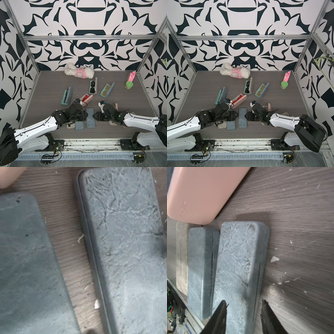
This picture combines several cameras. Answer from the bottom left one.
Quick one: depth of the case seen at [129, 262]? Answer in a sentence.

It's 179 millimetres away.

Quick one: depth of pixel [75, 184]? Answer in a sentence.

It's 188 millimetres away.

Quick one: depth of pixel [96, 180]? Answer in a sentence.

It's 170 millimetres away.

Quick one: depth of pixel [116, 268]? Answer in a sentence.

It's 175 millimetres away.

